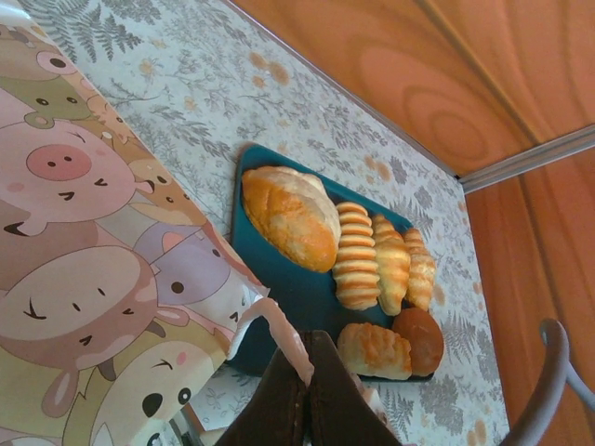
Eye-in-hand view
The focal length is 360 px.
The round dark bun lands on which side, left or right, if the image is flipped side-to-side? left
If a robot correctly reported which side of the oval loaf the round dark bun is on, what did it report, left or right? right
